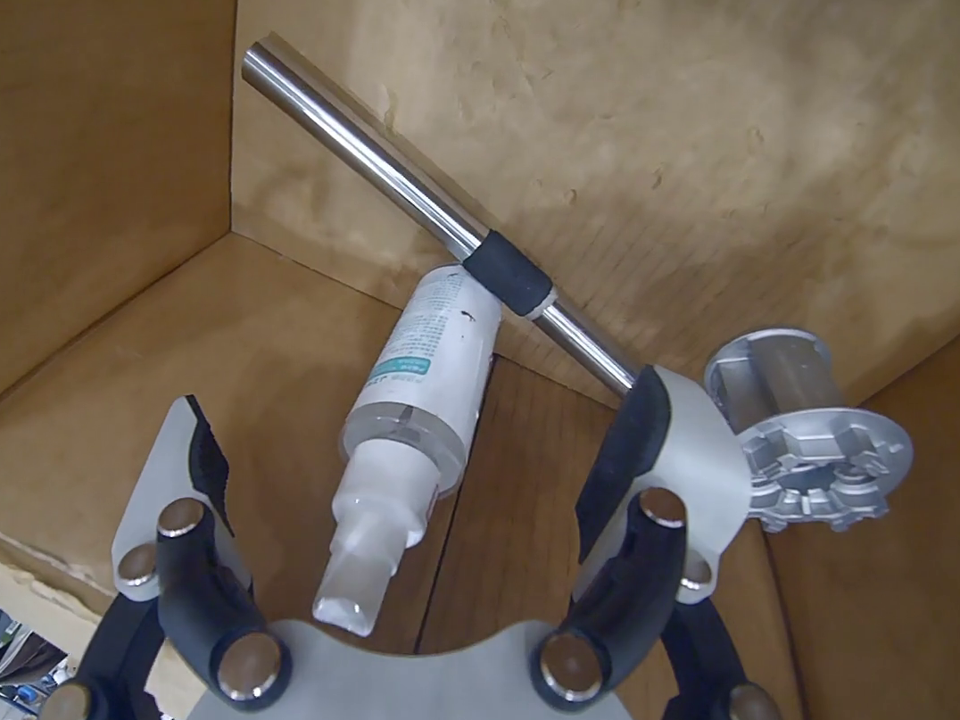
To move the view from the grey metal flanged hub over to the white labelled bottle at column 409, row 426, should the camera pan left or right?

Left

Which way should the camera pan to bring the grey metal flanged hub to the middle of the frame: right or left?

Right

